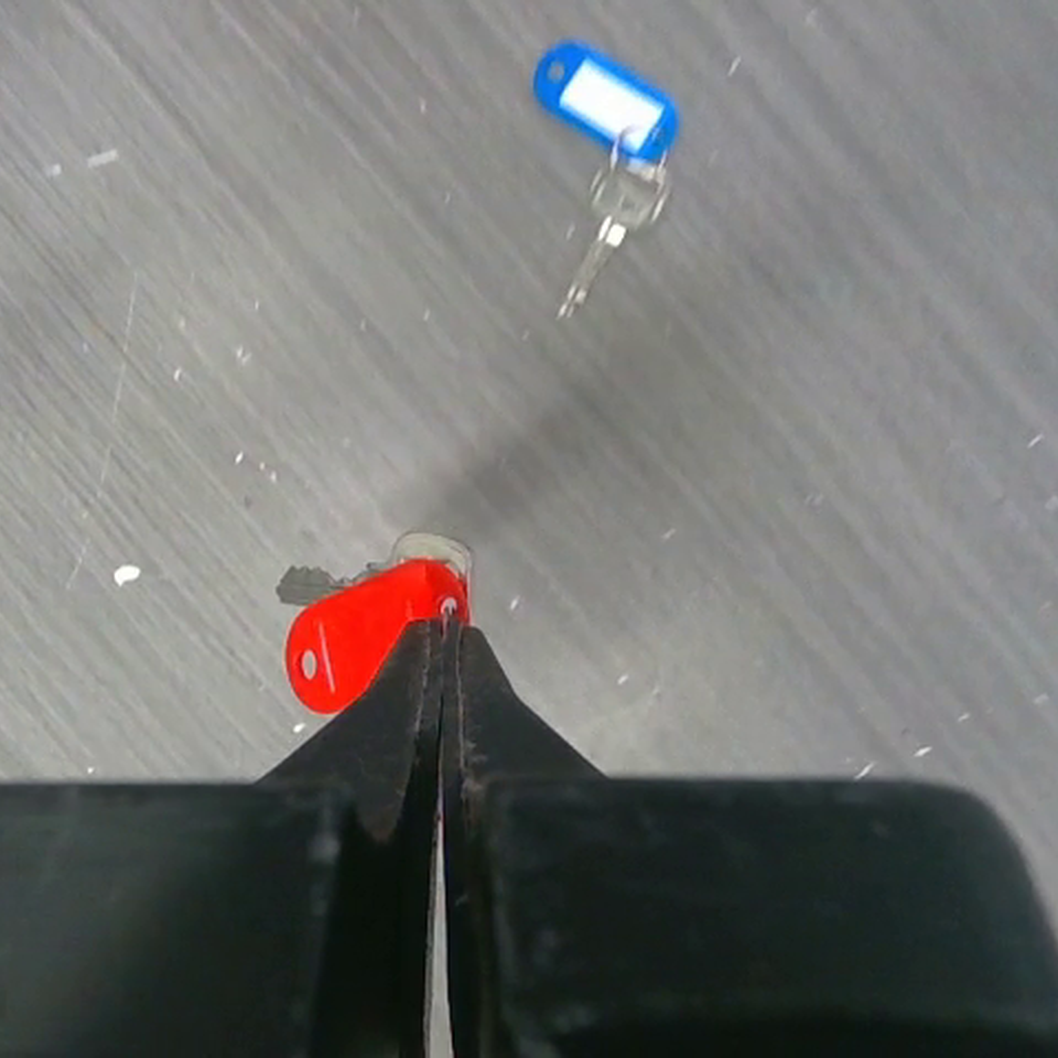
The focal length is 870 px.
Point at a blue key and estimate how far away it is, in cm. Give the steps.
Position in the image: (587, 89)
Edge pixels: (541, 62), (670, 139)
Apparent size = sqrt((670 - 541)**2 + (139 - 62)**2) = 150 px
Physical size ~ 4.7 cm
Distance from the camera = focal length * physical size / apparent size = 870 * 4.7 / 150 = 27.3 cm
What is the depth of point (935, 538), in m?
0.281
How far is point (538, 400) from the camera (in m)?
0.283
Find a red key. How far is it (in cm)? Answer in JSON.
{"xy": [342, 638], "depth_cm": 16.5}
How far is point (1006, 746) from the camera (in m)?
0.287
